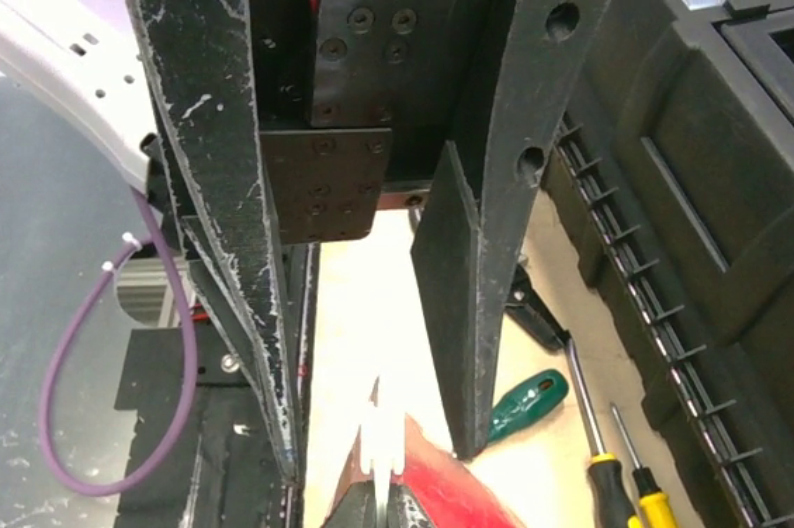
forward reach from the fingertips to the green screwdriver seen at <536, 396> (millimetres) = 187
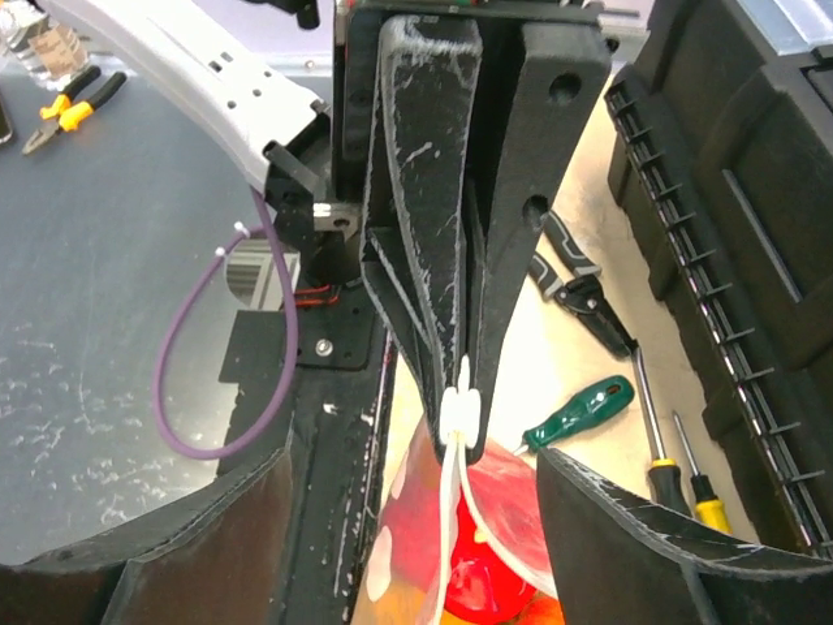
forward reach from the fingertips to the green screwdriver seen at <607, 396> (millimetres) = 173
